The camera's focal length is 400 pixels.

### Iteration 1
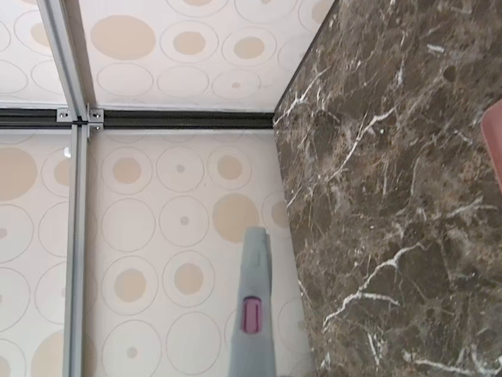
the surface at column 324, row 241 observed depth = 67.1 cm
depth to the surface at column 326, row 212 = 66.1 cm
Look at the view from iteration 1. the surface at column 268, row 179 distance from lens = 91.7 cm
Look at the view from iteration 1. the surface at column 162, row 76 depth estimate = 77.9 cm

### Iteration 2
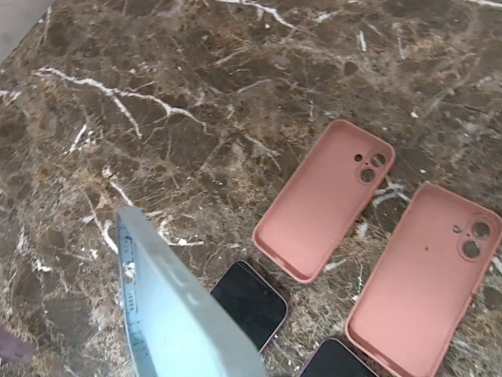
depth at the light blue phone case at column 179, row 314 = 11.6 cm
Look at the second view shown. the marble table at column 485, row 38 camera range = 39.3 cm

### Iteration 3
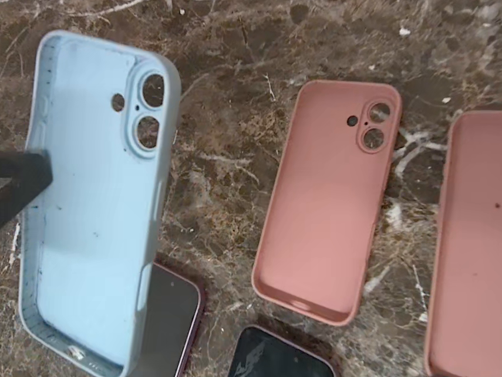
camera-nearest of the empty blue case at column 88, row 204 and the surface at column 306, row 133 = the empty blue case at column 88, row 204
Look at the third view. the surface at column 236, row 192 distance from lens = 30.5 cm
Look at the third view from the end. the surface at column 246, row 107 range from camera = 91.4 cm
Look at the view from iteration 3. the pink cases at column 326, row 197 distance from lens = 26.9 cm
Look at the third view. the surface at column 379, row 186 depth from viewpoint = 25.4 cm
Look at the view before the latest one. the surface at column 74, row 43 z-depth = 57.4 cm
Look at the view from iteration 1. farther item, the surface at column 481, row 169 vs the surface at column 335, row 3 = the surface at column 335, row 3
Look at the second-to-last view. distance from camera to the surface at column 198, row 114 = 46.5 cm
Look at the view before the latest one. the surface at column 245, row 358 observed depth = 9.1 cm
